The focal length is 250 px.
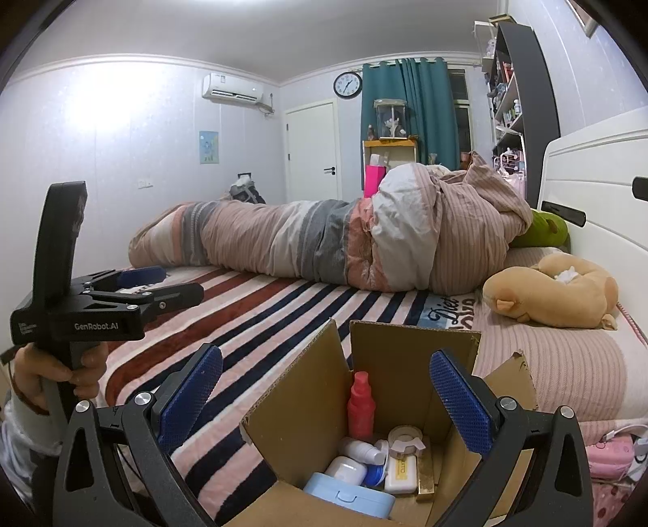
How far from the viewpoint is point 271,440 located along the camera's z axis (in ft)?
0.49

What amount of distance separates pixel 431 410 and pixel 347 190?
10.679 ft

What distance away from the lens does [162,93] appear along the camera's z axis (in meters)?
1.66

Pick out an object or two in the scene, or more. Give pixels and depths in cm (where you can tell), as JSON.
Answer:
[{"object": "red bottle", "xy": [360, 410], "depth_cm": 24.5}, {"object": "white bottle", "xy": [362, 449], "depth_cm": 22.6}, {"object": "light blue case", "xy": [348, 495]}, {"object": "open cardboard box", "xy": [408, 349], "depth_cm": 22.4}]

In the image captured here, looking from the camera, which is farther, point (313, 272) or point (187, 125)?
point (187, 125)

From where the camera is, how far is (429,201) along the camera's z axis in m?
0.54

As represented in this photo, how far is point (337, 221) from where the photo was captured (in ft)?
2.31

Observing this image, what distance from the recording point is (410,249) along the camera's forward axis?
1.921ft

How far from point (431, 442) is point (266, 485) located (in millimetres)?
209

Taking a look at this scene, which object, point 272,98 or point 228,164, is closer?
point 228,164

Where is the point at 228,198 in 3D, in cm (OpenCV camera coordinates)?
(-107.6, -87.7, 256.7)

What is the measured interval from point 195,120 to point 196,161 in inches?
19.96

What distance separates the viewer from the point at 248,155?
9.598 feet

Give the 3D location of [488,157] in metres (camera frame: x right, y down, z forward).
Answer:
(1.875, -1.363, 2.141)

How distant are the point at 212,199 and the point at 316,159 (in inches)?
61.32

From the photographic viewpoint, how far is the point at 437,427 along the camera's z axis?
9.21 inches

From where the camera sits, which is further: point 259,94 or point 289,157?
point 289,157

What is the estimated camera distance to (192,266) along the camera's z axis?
3.212 ft
